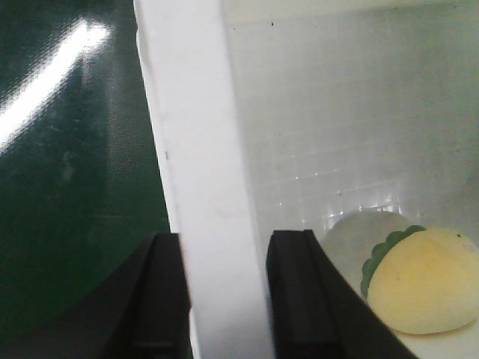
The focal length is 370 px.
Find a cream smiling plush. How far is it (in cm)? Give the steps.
Location: (420, 284)
Edge pixels: (419, 226), (419, 333)
Size in the image = 333 - 226 = 107 px
Physical size ≈ 7.2 cm
Depth = focal length × physical size / size in the image = 370 × 7.2 / 107 = 24.9 cm
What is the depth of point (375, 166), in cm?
31.8
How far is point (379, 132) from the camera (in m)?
0.319
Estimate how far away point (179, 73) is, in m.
0.102
